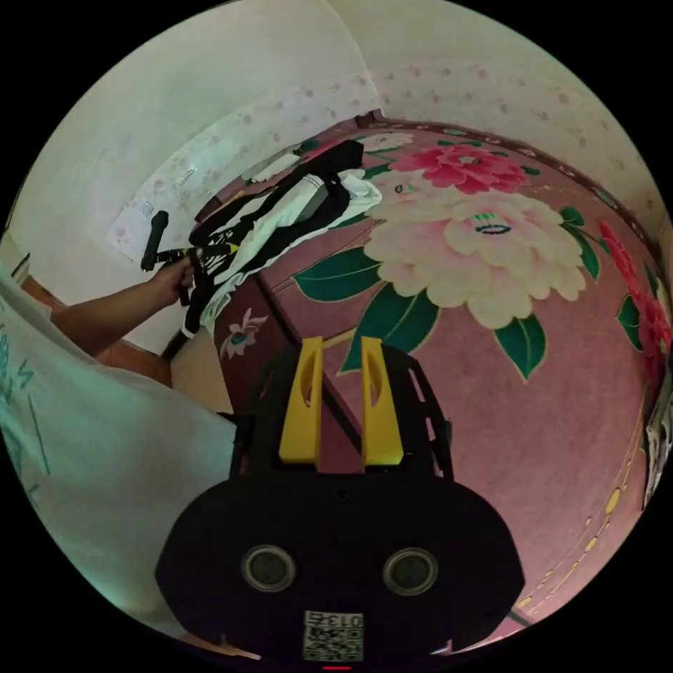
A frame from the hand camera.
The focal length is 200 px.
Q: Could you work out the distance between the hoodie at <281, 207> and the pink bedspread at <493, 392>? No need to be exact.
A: roughly 69 centimetres
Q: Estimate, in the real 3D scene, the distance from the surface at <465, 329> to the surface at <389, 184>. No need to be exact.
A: roughly 61 centimetres
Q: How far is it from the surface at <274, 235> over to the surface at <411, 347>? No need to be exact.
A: roughly 53 centimetres
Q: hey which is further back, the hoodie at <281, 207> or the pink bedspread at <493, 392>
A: the hoodie
